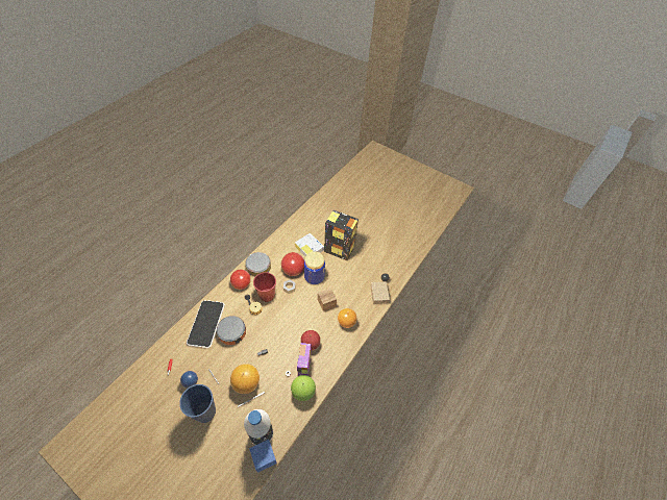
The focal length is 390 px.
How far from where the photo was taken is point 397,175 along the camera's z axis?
1684mm

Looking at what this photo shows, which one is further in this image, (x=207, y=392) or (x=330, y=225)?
(x=330, y=225)

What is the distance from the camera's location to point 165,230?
2.54 meters

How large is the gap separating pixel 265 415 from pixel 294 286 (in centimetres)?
44.7

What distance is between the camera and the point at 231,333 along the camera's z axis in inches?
46.26

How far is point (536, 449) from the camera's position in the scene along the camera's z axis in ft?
6.09

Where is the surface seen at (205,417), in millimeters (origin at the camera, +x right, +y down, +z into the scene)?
(-326, 427, 1005)

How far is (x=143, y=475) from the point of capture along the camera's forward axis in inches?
38.41

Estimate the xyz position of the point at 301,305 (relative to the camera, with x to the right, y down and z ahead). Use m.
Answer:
(-0.104, 0.182, 1.283)

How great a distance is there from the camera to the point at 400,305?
2.29 meters

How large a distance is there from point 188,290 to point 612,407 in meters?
2.34

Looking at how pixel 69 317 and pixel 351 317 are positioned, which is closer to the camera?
pixel 351 317

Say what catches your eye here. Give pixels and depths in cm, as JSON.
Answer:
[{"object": "block", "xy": [326, 299], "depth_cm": 124.8}, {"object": "box", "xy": [303, 359], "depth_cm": 108.7}, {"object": "can", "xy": [231, 330], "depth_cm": 118.1}, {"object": "bottle", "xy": [258, 426], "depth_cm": 92.4}]

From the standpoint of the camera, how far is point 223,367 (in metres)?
1.15

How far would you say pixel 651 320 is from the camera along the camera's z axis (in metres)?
2.31

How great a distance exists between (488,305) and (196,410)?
179.3 centimetres

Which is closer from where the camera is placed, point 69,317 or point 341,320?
point 341,320

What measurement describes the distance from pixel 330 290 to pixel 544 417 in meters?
1.43
